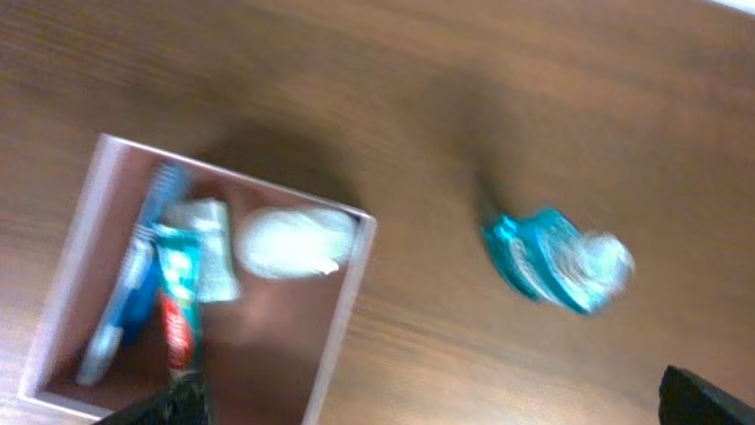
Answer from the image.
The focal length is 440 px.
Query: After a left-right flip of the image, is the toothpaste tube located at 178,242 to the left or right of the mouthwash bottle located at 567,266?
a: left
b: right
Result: b
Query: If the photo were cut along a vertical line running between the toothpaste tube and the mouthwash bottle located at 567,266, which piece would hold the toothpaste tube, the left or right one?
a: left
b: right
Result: a
